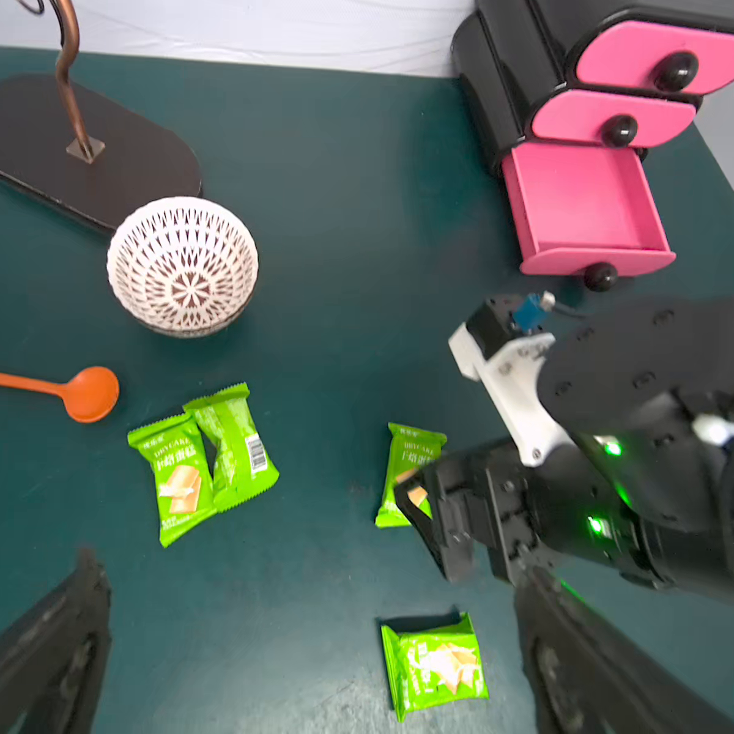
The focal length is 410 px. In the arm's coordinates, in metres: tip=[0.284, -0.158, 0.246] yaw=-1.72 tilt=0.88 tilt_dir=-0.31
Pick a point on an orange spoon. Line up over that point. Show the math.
Orange spoon: at (90, 393)
Going straight down, the gripper lands at: (255, 553)
Gap right in the picture ≈ -0.132 m
Gap up in the picture ≈ 0.107 m
Picture right, in the arm's axes = (cos(yaw), sin(yaw)) = (cos(-1.72), sin(-1.72)) = (-0.149, -0.989)
Picture up, in the arm's axes = (-sin(yaw), cos(yaw)) = (0.989, -0.149)
Move = gap right * picture right + gap up * picture up = -0.132 * (-0.149, -0.989) + 0.107 * (0.989, -0.149) = (0.125, 0.115) m
Target = tip + move = (0.284, -0.158) + (0.125, 0.115) = (0.409, -0.043) m
Distance to move = sqrt(0.125^2 + 0.115^2) = 0.170 m
Lined up before the move (within 0.02 m)? 0.170 >= 0.02, so no
